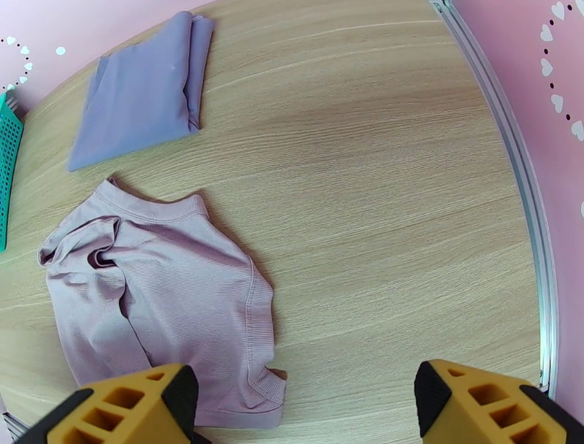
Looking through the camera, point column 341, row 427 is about 27 centimetres away.
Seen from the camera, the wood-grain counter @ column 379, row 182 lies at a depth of 30 centimetres.
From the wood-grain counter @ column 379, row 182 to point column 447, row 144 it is 9 centimetres.
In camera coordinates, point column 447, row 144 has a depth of 29 centimetres.
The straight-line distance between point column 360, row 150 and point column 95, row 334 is 40 centimetres.
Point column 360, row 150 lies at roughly 30 centimetres from the camera.
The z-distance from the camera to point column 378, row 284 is 28 centimetres.
